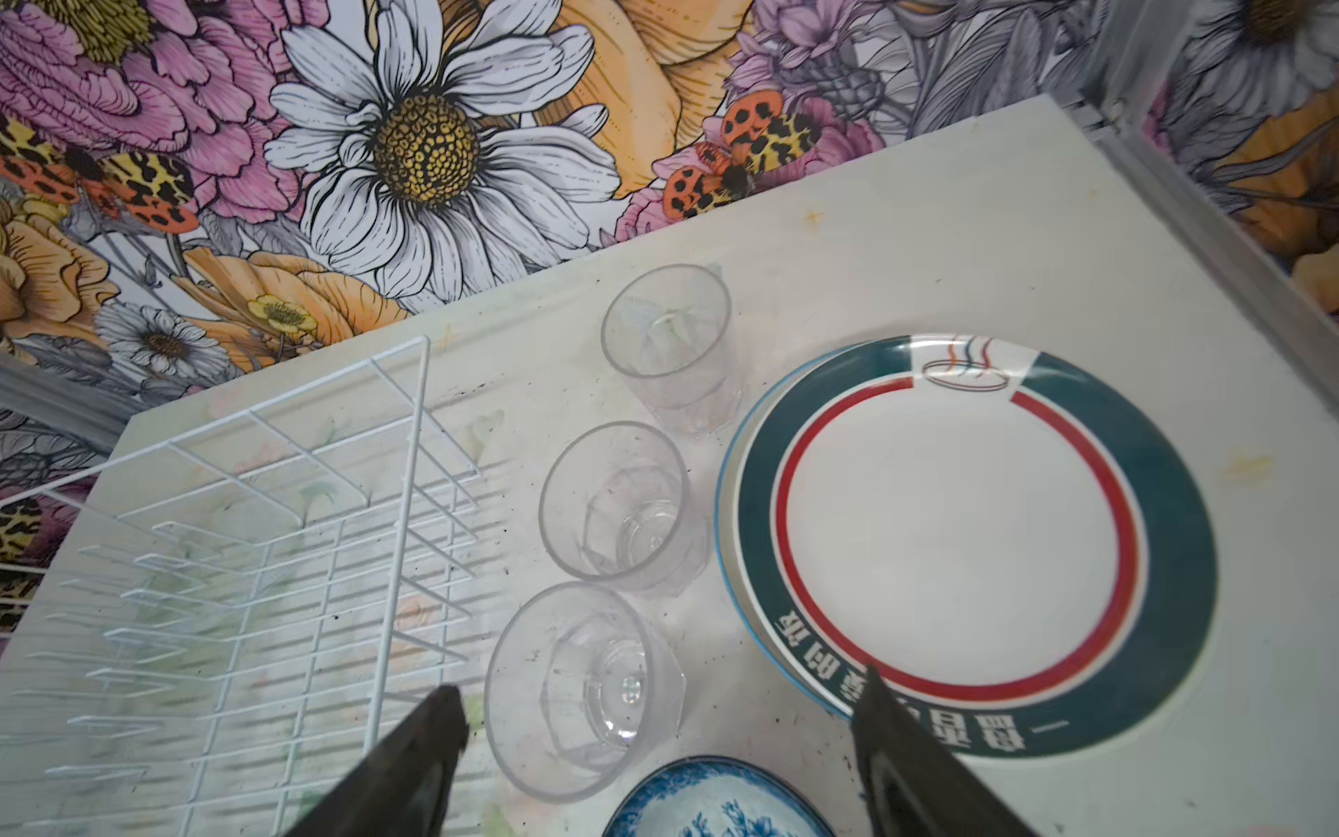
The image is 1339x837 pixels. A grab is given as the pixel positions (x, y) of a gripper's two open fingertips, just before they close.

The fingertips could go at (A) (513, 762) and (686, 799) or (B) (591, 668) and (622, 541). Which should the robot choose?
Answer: B

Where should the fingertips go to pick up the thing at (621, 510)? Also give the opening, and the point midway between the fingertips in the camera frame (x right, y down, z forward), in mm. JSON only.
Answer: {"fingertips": [[554, 565], [689, 641]], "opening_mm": 90, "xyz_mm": [-22, 79, 252]}

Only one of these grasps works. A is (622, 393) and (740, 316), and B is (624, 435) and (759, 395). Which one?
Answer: A

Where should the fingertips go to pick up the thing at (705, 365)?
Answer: [[617, 384], [740, 317]]

